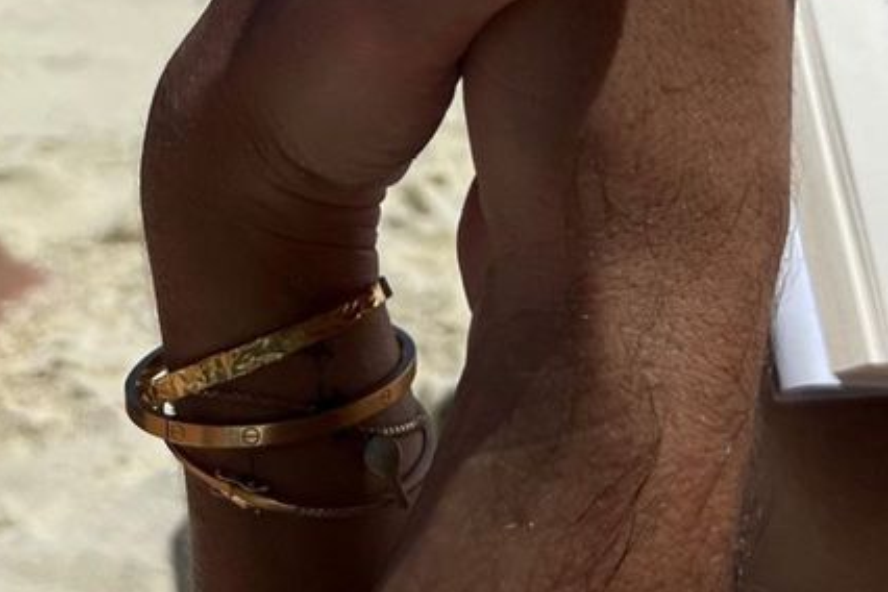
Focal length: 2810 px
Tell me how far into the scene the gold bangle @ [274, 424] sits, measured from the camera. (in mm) 616
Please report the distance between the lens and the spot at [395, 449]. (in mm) 637
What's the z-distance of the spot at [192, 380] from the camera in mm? 618
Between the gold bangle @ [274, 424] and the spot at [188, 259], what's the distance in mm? 42
